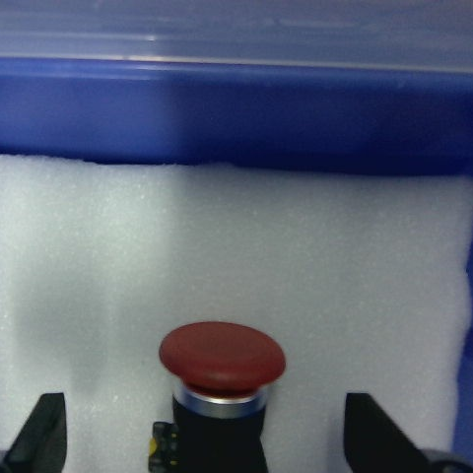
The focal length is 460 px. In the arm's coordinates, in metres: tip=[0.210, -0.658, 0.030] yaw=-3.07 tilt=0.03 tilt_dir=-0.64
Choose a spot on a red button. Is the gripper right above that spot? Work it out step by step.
Red button: at (223, 359)
Going straight down, the gripper lands at: (209, 402)
Gap right in the image ≈ 0.003 m
Gap up in the image ≈ 0.025 m
Image right, in the arm's axes = (cos(yaw), sin(yaw)) = (cos(-3.07), sin(-3.07)) = (-0.997, -0.072)
Image up, in the arm's axes = (-sin(yaw), cos(yaw)) = (0.072, -0.997)
Move = gap right * image right + gap up * image up = 0.003 * (-0.997, -0.072) + 0.025 * (0.072, -0.997) = (-0.001, -0.025) m
New position = tip + move = (0.210, -0.658) + (-0.001, -0.025) = (0.209, -0.683) m
Length of the move = sqrt((-0.001)^2 + (-0.025)^2) = 0.025 m
Lined up (within 0.02 m)? 0.025 >= 0.02, so no
